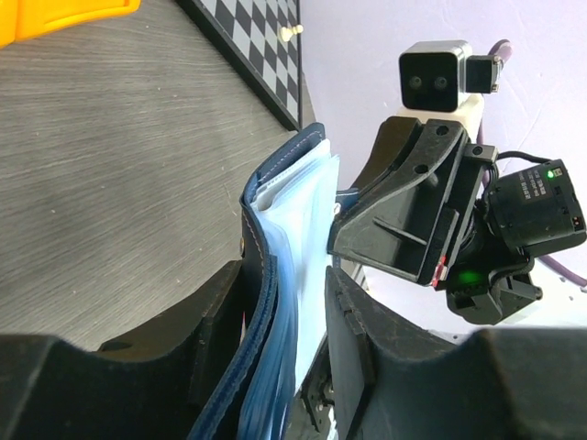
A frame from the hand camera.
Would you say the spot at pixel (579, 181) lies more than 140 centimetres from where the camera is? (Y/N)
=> N
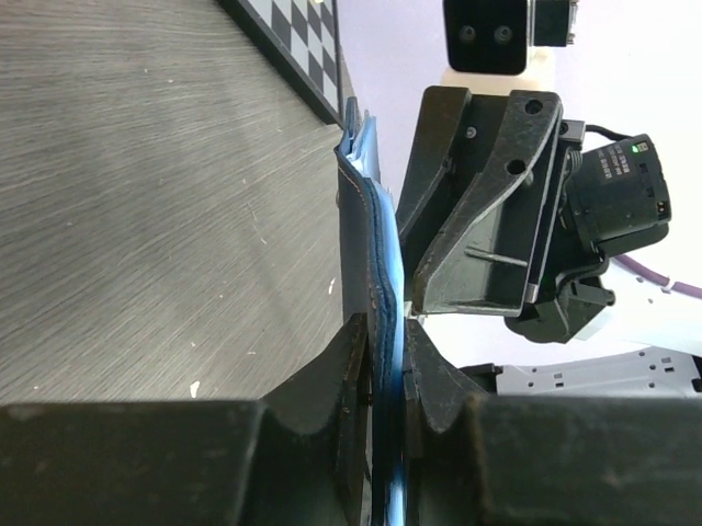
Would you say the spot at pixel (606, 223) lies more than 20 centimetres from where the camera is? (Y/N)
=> Y
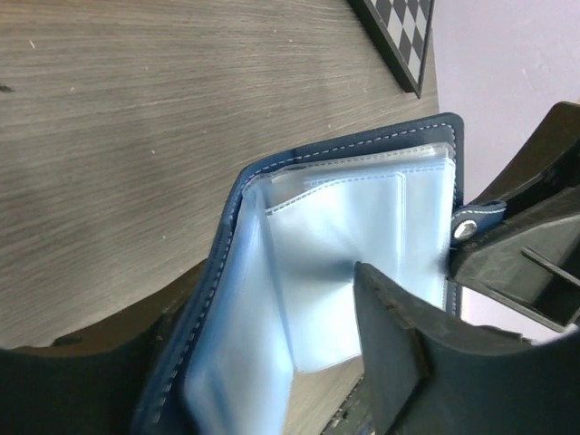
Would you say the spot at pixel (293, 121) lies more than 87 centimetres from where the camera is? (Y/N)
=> N
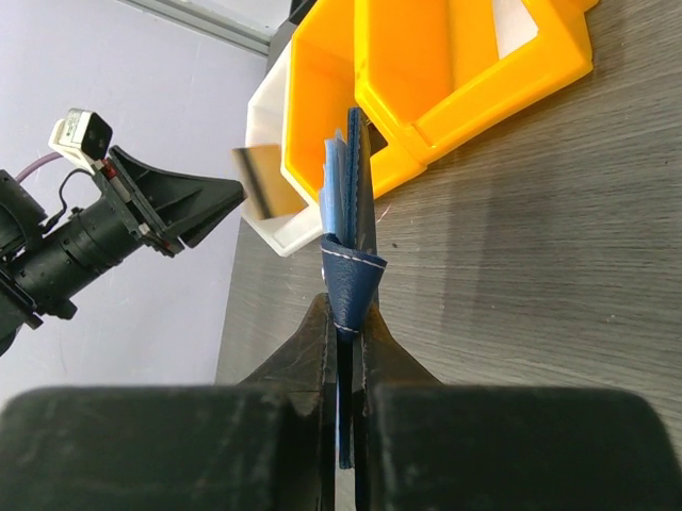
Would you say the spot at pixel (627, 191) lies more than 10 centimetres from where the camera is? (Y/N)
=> Y
